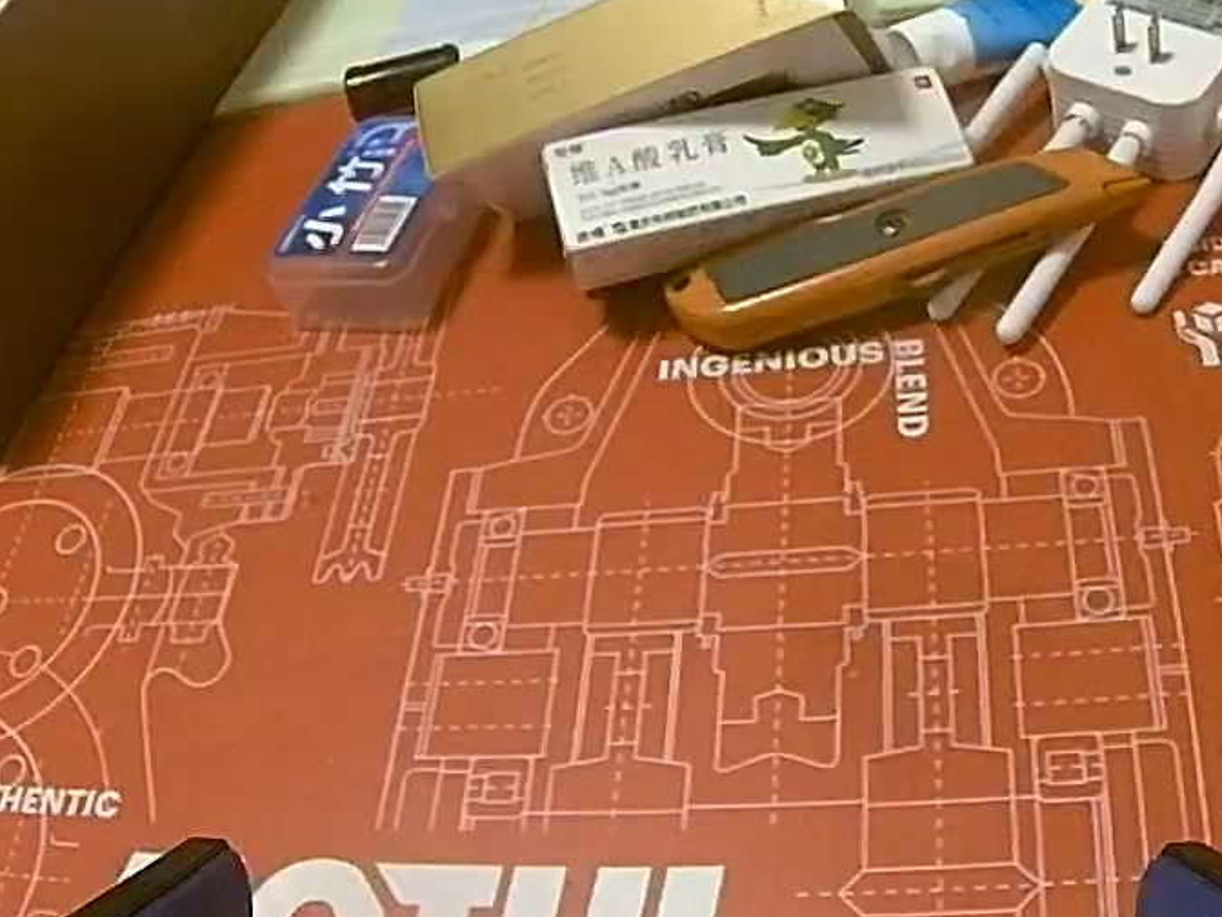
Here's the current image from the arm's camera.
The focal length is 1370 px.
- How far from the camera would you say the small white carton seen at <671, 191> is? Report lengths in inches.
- 15.6 in.
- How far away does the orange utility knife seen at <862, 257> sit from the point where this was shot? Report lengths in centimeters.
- The orange utility knife seen at <862, 257> sits about 39.0 cm away.
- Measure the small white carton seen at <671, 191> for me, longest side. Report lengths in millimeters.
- 128 mm.
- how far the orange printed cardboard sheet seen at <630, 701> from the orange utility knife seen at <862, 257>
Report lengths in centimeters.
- Roughly 14.7 cm in a straight line.
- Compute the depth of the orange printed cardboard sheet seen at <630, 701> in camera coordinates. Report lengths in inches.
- 13.5 in or so.
